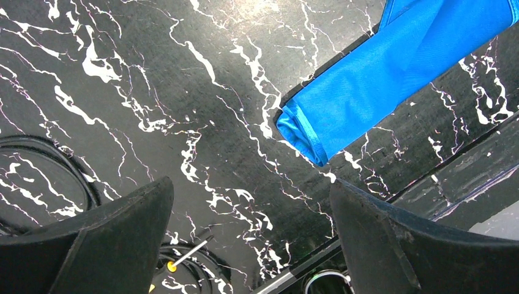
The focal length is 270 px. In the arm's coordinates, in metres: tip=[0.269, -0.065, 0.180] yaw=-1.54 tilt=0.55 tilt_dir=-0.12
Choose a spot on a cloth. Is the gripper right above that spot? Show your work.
Cloth: at (433, 30)
Where the gripper would land: (238, 117)
Gap right in the picture ≈ 0.201 m
Gap up in the picture ≈ 0.094 m
Picture right, in the arm's axes = (cos(yaw), sin(yaw)) = (cos(-1.54), sin(-1.54)) = (0.031, -1.000)
Picture up, in the arm's axes = (-sin(yaw), cos(yaw)) = (1.000, 0.031)
Move = gap right × picture right + gap up × picture up = 0.201 × (0.031, -1.000) + 0.094 × (1.000, 0.031) = (0.100, -0.198) m
Goal = tip + move = (0.269, -0.065) + (0.100, -0.198) = (0.369, -0.263) m
Distance to move = √(0.100² + (-0.198)²) = 0.222 m
Lined up (within 0.02 m)? 0.222 ≥ 0.02, so no
